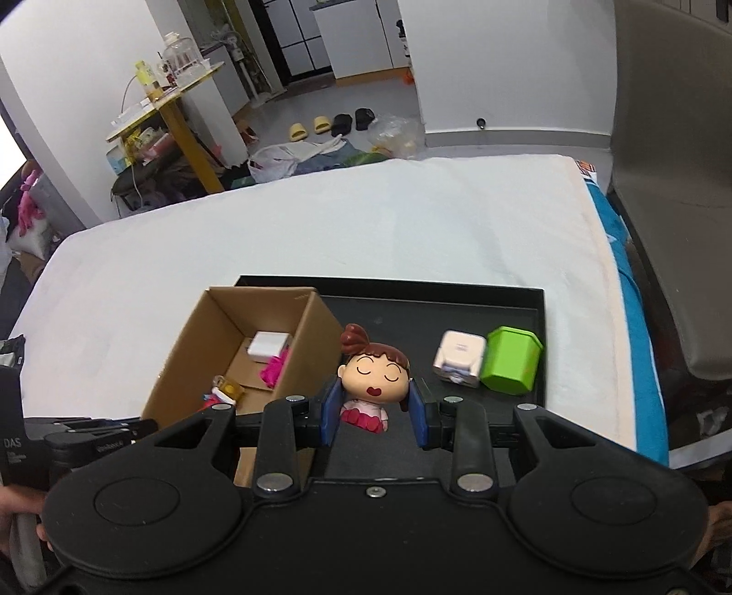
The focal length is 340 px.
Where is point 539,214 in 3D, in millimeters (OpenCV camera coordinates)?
(223, -125, 418)

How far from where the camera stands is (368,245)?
0.463 metres

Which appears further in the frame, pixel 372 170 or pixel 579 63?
pixel 579 63

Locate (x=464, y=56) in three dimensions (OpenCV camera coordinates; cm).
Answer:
(33.5, -94.8, 101.7)

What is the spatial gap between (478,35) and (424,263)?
1123 mm

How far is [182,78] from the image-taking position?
2.633ft

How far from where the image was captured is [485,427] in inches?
3.09

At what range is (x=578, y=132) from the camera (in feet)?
3.713

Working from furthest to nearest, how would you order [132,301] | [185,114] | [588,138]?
[185,114] → [588,138] → [132,301]

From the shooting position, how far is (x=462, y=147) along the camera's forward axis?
4.360 ft

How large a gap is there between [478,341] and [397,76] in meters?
2.351

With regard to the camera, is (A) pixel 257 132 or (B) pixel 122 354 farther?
(A) pixel 257 132

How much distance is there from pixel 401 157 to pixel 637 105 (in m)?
1.037

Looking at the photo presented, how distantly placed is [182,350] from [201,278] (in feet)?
0.787

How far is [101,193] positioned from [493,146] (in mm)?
1868

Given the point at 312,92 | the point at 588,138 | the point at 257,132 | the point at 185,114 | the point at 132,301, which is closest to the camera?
the point at 132,301

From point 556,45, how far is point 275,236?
4.102 feet

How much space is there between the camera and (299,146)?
1.571 m

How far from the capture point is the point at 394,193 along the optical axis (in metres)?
0.522

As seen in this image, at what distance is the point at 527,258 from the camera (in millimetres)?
382

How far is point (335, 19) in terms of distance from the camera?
1.692m

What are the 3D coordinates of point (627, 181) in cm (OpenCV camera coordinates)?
(45.0, -22.4, 46.2)

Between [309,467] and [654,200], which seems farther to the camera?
[654,200]
